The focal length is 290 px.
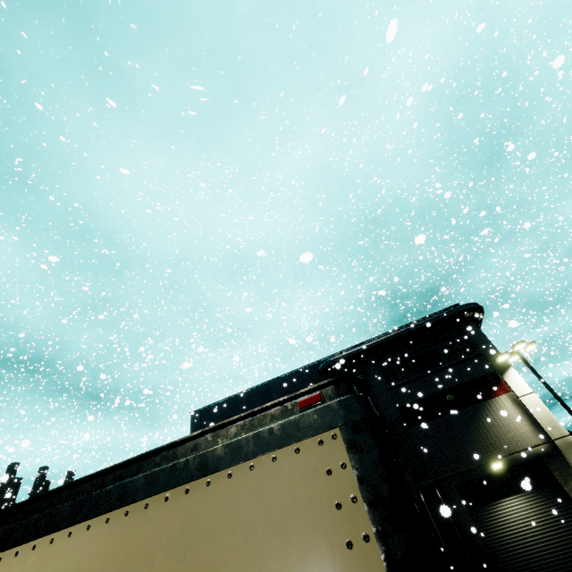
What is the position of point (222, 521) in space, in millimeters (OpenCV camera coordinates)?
(-287, 1057, 1283)

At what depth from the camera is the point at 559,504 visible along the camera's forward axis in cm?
1508

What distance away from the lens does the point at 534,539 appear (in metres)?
14.7

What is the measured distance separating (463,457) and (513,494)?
2.67m

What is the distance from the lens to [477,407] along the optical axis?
60.9 ft

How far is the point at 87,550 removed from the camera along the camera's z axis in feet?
4.69

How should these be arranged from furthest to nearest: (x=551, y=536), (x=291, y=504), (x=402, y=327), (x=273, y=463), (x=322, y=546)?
(x=402, y=327), (x=551, y=536), (x=273, y=463), (x=291, y=504), (x=322, y=546)

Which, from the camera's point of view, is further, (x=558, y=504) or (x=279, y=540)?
(x=558, y=504)

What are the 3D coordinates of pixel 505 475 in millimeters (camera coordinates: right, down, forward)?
(12647, 10947, 16484)

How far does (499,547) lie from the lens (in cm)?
1498

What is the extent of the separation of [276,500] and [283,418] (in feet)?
1.13

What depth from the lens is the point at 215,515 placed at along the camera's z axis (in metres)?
1.31

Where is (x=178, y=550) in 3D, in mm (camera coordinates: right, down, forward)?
(-481, 1184, 1278)

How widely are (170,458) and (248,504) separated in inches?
22.5

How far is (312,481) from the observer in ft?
4.09

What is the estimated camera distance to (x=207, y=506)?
4.41 ft

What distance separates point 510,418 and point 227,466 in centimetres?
2272

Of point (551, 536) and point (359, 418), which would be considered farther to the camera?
point (551, 536)

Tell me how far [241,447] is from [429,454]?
70.4 feet

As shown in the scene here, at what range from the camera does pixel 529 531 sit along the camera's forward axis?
49.0 feet

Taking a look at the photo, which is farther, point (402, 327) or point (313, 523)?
point (402, 327)

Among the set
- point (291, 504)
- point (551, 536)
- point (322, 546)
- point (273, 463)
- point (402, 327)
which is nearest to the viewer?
point (322, 546)

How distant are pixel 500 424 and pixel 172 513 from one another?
22.6 m
